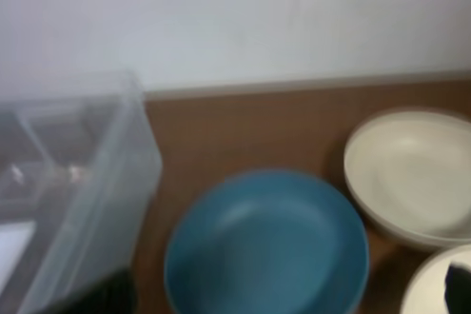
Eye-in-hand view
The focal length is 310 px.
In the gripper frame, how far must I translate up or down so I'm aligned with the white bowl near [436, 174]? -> Down 10.6 cm.
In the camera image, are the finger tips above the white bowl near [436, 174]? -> No.
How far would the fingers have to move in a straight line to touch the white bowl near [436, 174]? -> 38.2 cm.
